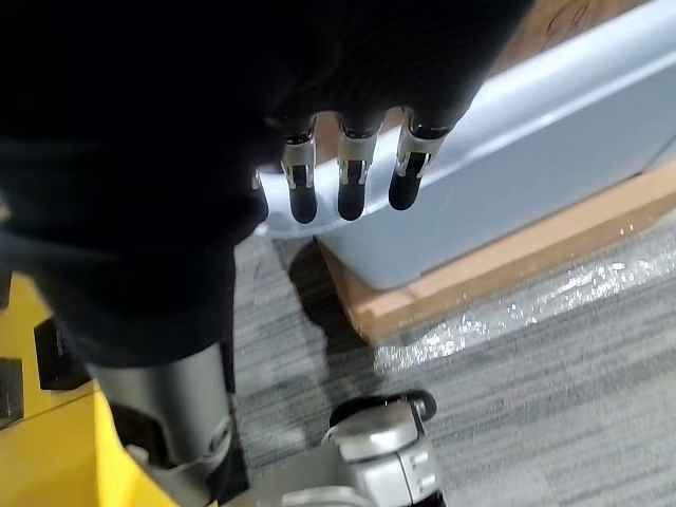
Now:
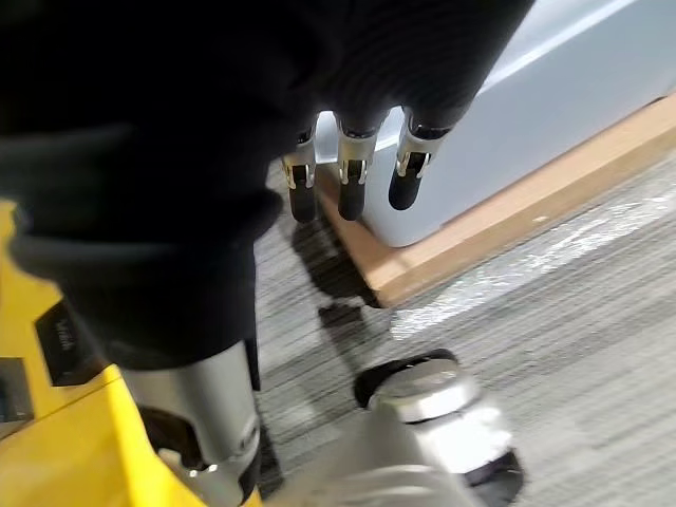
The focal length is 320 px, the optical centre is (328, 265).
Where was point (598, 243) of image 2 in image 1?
[582, 301]
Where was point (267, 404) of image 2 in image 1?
[249, 425]
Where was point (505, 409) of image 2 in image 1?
[476, 455]
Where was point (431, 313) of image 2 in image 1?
[414, 352]
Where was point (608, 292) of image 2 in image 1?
[587, 349]
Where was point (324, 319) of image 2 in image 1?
[311, 348]
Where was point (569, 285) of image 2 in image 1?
[549, 339]
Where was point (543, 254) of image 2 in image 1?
[527, 306]
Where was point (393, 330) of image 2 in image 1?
[376, 365]
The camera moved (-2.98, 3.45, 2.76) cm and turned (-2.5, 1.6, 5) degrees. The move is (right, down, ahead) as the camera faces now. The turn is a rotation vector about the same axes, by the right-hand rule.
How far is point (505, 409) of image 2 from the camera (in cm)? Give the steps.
Match in image 1: (476, 455)
Lens distortion: small
With the camera's turn undone = (476, 455) rotated by (2.5, -1.6, -5) degrees = (477, 422)
Parallax in x = 477 - 505 = -28 px
Pixels from centre = 477 - 328 = 149 px
Depth = (focal length · move right - pixels from centre · move ahead) / parallax = (320 · (-2.98) - 149 · 2.76) / (-28) = (-953.6 - 411.24) / (-28) = -1364.84 / (-28) = 48.7 cm
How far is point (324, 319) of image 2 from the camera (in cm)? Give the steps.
Match in image 1: (311, 348)
Lens distortion: small
With the camera's turn undone = (311, 348) rotated by (2.5, -1.6, -5) degrees = (309, 335)
Parallax in y = 335 - 319 = 16 px
Pixels from centre = 335 - 265 = 70 px
Depth = (focal length · move down - pixels from centre · move ahead) / parallax = (320 · 3.45 - 70 · 2.76) / 16 = (1104 - 193.2) / 16 = 910.8 / 16 = 56.9 cm
